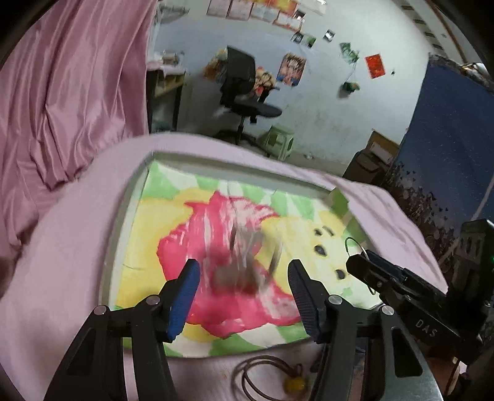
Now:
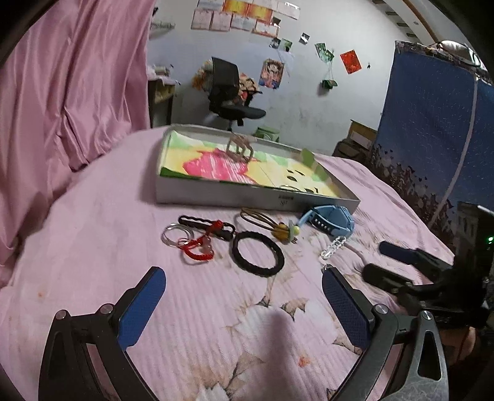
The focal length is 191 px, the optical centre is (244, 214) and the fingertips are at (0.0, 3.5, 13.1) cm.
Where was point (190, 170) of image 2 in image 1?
[167, 260]
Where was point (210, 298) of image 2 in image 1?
out of view
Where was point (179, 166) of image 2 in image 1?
[150, 253]
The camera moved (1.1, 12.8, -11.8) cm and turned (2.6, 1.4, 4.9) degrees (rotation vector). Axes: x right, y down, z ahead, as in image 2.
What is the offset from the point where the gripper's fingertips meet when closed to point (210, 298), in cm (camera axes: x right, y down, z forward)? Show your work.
In image 1: out of view, so can't triangulate
Depth by eye ≈ 11.9 cm
Right of the camera ≈ -2.3 cm
Down from the camera ≈ 5.6 cm
From the fingertips = (right, down, depth) − fingertips = (-2.3, 5.6, 11.9) − (0.0, 3.5, 13.1) = (-2.3, 2.1, -1.2) cm
Would the fingertips close on that exact spot? no
